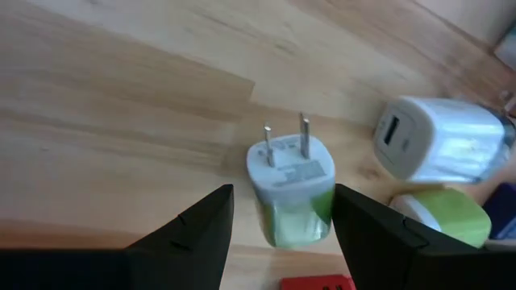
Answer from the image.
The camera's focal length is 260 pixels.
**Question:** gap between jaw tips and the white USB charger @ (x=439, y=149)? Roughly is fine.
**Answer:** 6 centimetres

